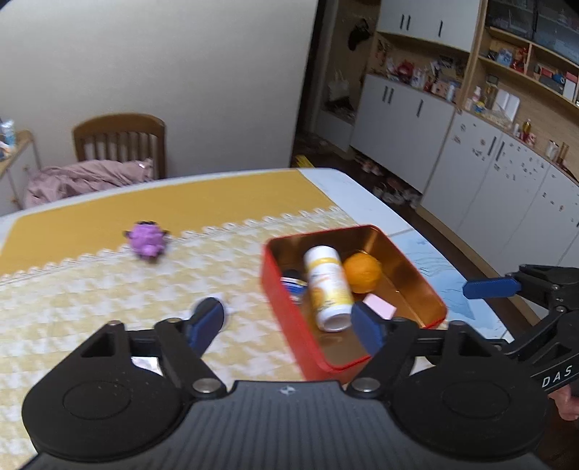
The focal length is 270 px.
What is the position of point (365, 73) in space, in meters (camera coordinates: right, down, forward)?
(0.764, -1.636, 2.190)

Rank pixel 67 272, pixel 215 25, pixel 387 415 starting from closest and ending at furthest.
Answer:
pixel 387 415 → pixel 67 272 → pixel 215 25

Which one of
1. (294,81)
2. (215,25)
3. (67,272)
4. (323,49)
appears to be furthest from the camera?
(323,49)

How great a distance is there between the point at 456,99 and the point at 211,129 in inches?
70.16

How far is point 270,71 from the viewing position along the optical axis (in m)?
1.078

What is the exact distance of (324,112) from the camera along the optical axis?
9.420 feet

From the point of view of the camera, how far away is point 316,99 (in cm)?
285.0

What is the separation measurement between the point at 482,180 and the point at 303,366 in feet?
6.370

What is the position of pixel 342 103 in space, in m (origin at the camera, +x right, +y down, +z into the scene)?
(0.642, -1.593, 2.812)

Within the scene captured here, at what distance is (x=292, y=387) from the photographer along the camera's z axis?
0.059 metres

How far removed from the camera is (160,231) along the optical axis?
358 millimetres

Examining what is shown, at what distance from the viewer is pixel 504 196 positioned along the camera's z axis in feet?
4.552

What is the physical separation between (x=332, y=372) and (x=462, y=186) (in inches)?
78.87

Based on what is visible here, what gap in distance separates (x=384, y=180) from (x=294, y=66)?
1587 mm

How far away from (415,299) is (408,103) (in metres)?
2.152

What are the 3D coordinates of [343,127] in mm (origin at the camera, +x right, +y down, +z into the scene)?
(608, -1219, 2679)

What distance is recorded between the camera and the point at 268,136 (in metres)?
1.313

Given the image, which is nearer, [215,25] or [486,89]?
[215,25]

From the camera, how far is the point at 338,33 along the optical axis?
2.344m

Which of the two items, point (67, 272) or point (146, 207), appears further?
point (146, 207)

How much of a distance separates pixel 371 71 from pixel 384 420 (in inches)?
110.90

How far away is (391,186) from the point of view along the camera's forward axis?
7.581 feet

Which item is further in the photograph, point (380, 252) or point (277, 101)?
point (277, 101)
